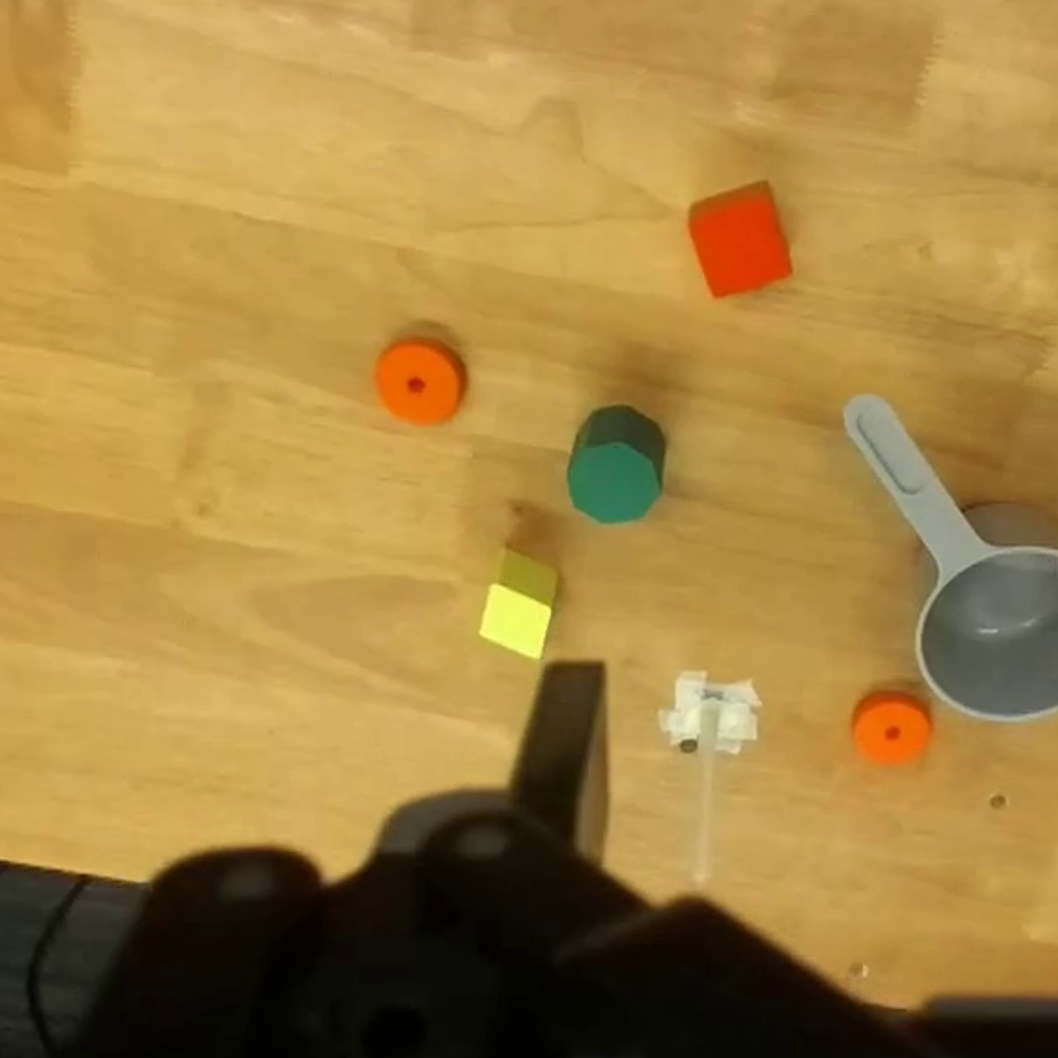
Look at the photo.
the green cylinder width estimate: 38 mm
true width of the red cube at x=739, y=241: 35 mm
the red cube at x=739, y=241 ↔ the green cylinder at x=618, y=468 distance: 101 mm
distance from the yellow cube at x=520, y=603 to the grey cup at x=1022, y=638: 231 mm
